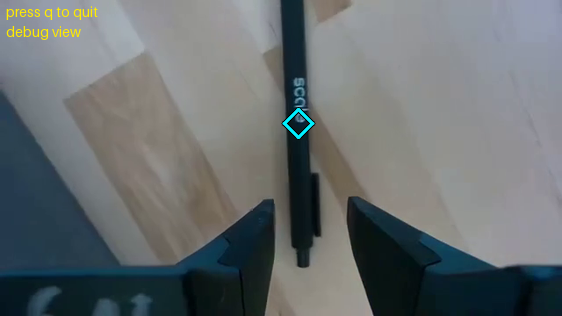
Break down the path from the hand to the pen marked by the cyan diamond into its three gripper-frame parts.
Shift 0.1 inches left, 1.1 inches up and 1.0 inches forward.
